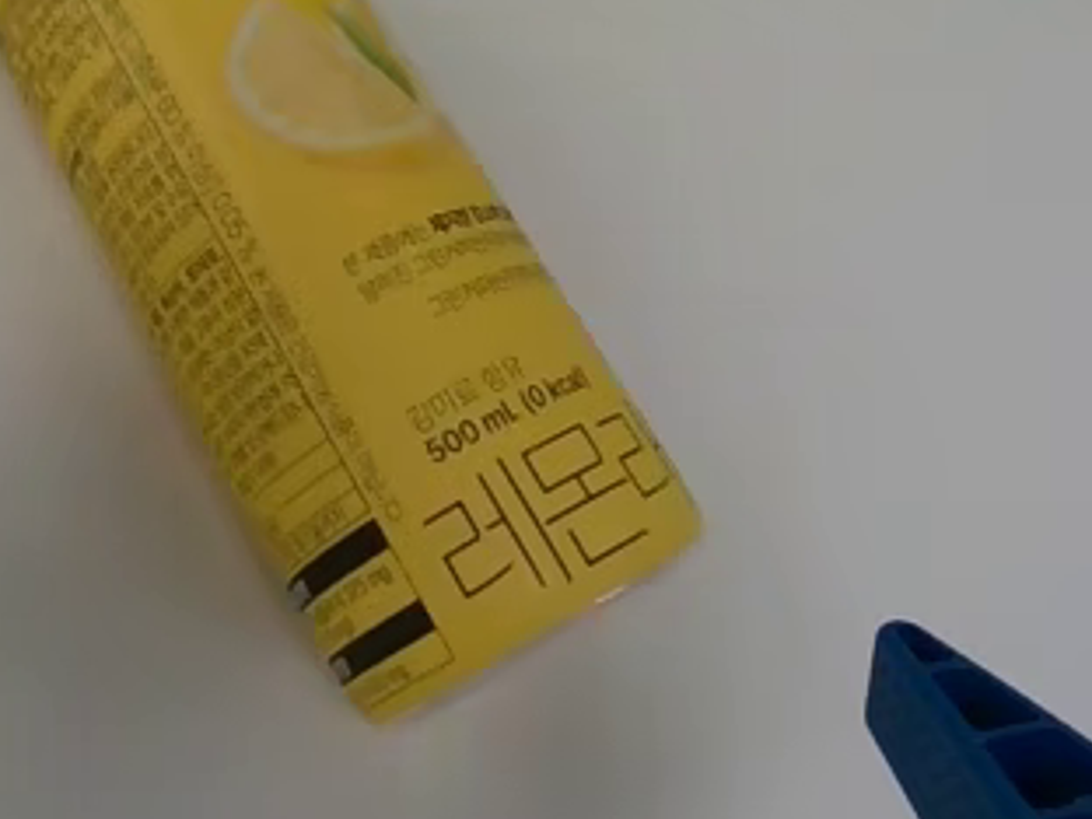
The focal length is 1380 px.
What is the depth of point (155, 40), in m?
0.219
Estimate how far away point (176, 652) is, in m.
0.235
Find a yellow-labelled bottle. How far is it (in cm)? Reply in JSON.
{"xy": [369, 351], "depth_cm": 20.2}
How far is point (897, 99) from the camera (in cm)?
35.0
